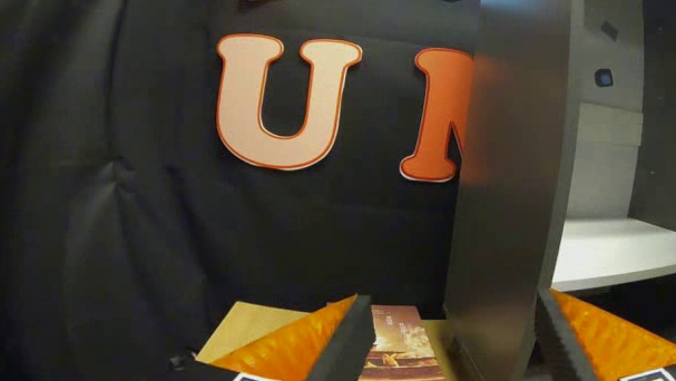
Less than 100mm from the camera: is that where pixel (535, 51) is?
=> No.
What distance is pixel (195, 81) from the camera at (mm)? No need to be exact.
=> About 736mm.
depth from camera for pixel (427, 146)
Report lengths in mm. No need to be exact.
=> About 680mm.
What's the z-distance of pixel (248, 113) from the camera (mm)? No need to be exact.
=> About 720mm.
distance from camera to pixel (605, 60) (mm)? No need to be exact.
=> About 478mm.
how far is pixel (195, 81) from pixel (235, 204) in real life
Report lengths in mm. No need to be exact.
=> About 317mm.
Please report the distance between the lens and pixel (353, 275). Report lengths in mm. No need to be exact.
=> About 764mm.
